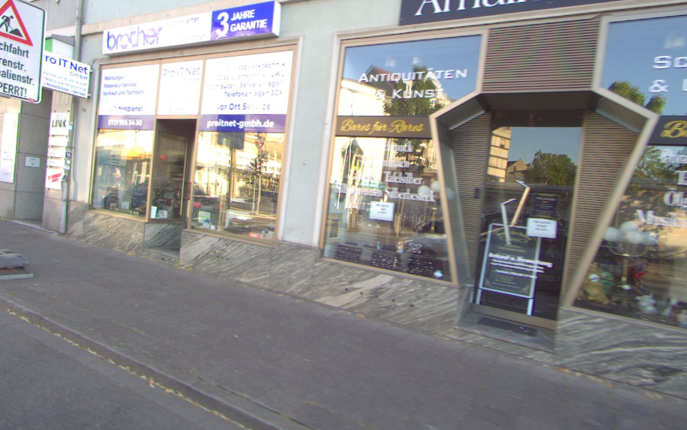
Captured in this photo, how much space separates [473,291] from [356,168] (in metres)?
2.28

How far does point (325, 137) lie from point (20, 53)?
13.8ft

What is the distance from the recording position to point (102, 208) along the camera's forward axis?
320 inches

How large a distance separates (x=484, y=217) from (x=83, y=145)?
7595 millimetres

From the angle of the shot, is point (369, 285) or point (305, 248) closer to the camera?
point (369, 285)

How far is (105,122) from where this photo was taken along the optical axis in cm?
771

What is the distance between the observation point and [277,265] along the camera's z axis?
5.55m

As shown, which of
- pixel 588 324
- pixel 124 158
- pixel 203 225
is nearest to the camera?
pixel 588 324

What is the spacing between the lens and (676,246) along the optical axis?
841 centimetres

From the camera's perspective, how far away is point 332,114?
5.34 m

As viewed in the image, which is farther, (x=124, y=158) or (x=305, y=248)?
(x=124, y=158)

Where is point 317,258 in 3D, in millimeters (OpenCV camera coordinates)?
(-336, 539, 5336)

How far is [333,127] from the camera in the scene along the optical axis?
5355 millimetres

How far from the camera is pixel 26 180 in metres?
9.41

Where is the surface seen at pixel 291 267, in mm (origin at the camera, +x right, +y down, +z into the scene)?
(-692, 668, 5473)

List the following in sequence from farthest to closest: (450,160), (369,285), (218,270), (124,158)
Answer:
(124,158)
(218,270)
(450,160)
(369,285)

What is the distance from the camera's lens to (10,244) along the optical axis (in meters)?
6.79

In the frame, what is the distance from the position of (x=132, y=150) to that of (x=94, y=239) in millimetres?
2241

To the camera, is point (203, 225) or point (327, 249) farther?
point (203, 225)

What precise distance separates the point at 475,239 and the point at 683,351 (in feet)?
7.14

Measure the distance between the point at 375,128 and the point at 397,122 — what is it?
0.87ft

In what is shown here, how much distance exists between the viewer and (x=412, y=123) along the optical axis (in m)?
4.82

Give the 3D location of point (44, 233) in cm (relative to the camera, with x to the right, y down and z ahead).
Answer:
(-615, 36, 828)
